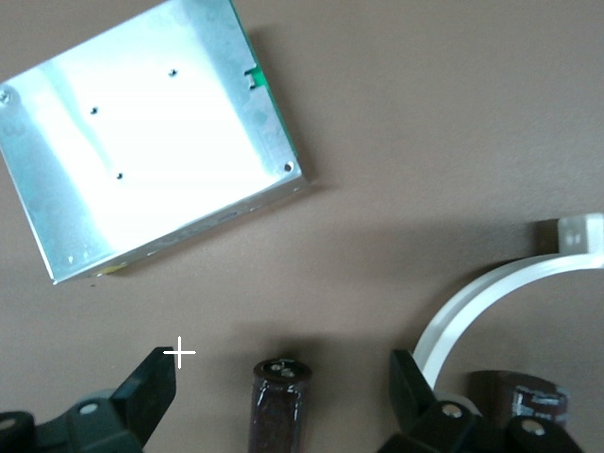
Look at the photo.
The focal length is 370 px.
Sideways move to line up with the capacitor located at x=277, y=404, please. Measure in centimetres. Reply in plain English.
The side offset from the fingertips to the capacitor located at x=277, y=404 works out to 0.3cm to the left.

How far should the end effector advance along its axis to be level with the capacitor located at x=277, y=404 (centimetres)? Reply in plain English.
For the fingertips to be even with the capacitor located at x=277, y=404, the arm must advance 1.0cm.

